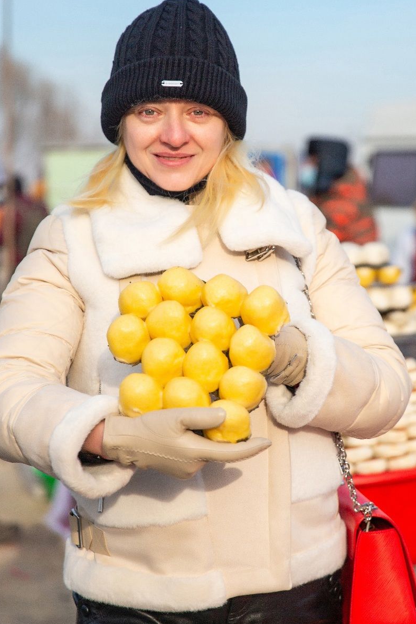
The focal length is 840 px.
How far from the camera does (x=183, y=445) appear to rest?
4.17ft

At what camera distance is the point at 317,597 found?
1669 mm

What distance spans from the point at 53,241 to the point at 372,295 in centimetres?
198

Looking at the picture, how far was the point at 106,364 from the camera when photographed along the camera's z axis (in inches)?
62.9

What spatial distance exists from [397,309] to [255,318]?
213cm

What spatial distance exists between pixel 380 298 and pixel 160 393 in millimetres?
2179

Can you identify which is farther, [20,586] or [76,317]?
[20,586]

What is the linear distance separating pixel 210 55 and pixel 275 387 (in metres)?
0.69

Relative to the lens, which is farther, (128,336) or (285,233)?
(285,233)

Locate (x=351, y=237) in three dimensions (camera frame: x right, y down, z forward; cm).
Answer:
(79, -41, 457)

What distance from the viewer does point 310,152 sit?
17.9 feet

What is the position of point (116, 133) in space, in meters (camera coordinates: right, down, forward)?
(-0.20, -0.39, 1.82)

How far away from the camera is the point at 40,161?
58.2 ft

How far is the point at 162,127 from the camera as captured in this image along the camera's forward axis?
66.0 inches

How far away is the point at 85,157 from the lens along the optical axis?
14.3 m

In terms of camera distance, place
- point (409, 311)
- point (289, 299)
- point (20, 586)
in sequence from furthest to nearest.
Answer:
point (20, 586) > point (409, 311) > point (289, 299)

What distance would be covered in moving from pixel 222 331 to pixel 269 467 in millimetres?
362

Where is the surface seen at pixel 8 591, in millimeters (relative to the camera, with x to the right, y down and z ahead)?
(-975, 1368, 4181)

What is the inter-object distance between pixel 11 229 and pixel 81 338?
26.2 ft

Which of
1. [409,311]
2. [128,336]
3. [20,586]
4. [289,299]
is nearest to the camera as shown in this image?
[128,336]

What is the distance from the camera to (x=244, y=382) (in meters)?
1.33

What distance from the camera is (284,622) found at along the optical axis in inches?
63.2

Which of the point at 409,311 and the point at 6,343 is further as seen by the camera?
the point at 409,311
